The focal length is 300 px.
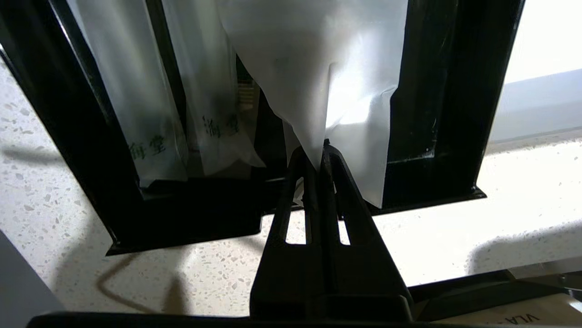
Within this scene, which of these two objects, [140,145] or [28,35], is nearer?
[28,35]

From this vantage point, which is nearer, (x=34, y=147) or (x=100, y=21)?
(x=100, y=21)

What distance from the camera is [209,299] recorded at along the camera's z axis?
10.27 inches

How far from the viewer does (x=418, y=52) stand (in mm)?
161

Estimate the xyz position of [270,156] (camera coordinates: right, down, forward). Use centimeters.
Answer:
(-1.2, -0.7, 18.1)

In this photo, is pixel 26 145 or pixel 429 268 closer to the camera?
pixel 26 145

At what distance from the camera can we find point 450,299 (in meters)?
0.402

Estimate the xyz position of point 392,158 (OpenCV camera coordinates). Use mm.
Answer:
(67, -6, 194)

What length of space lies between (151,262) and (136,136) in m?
0.131

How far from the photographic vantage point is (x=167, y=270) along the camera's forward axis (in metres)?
0.243

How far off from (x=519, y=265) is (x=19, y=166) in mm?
397

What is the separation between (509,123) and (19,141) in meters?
0.308

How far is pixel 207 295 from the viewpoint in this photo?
0.259 metres

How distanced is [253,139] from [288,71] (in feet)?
0.196

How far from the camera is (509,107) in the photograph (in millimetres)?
194

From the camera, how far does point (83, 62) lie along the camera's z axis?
5.70 inches

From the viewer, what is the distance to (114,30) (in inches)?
4.94
